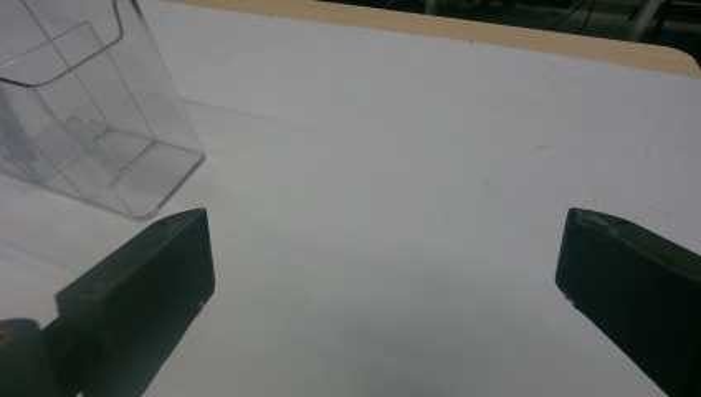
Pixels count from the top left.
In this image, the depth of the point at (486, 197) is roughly 8.1 in.
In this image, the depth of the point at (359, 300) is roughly 6.7 in.
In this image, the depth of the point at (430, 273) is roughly 7.0 in.
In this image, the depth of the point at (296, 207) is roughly 8.1 in.
